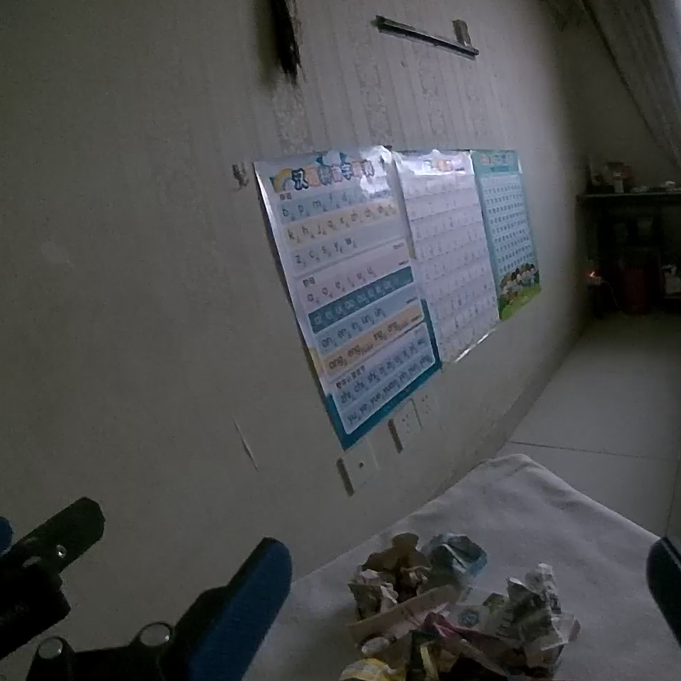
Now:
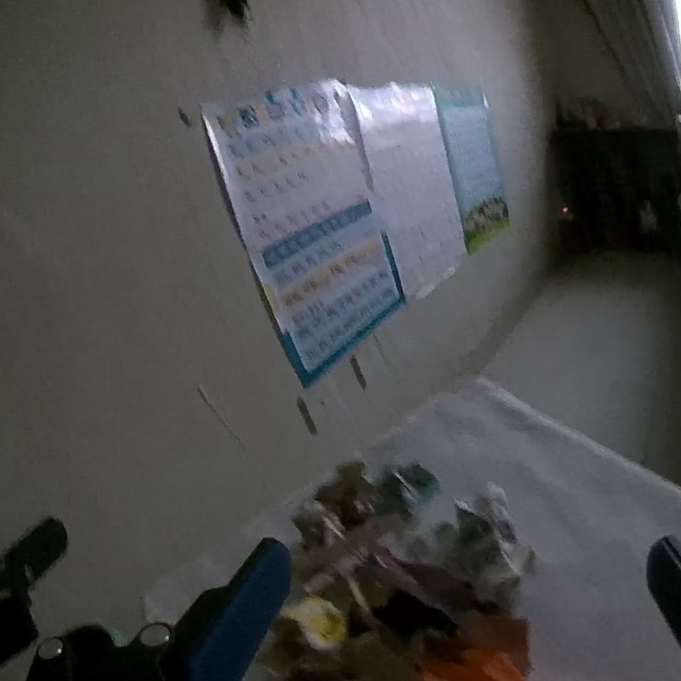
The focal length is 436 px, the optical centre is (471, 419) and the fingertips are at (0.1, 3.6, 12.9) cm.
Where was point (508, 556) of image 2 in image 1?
[557, 626]
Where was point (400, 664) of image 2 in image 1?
out of view
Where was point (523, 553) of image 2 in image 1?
[569, 623]
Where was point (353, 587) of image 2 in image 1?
[423, 654]
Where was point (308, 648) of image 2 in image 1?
out of view
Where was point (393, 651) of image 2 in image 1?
out of view
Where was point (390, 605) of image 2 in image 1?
[453, 670]
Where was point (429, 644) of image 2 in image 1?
out of view
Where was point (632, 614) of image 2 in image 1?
[661, 673]
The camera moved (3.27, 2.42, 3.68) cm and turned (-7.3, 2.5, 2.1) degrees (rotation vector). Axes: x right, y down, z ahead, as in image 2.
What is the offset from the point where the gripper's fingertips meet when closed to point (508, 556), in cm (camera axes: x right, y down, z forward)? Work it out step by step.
Match in image 1: (557, 626)
Lens distortion: too large to triangulate
Depth ≈ 32.5 cm
Right of the camera ≈ 2.9 cm
Down from the camera ≈ 10.6 cm
Offset = (right, down, depth) − fingertips = (2.9, 10.6, 32.5) − (0.1, 3.6, 12.9) = (2.8, 7.0, 19.6) cm
Would closing now pinch that exact spot? no
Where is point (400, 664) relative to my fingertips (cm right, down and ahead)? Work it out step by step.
Match in image 1: out of view, so can't triangulate
Depth ≈ 24.3 cm
Right of the camera ≈ -4.5 cm
Down from the camera ≈ 15.6 cm
Offset = (right, down, depth) − fingertips = (-4.5, 15.6, 24.3) − (0.1, 3.6, 12.9) = (-4.6, 12.0, 11.4) cm
Would closing now pinch that exact spot? no
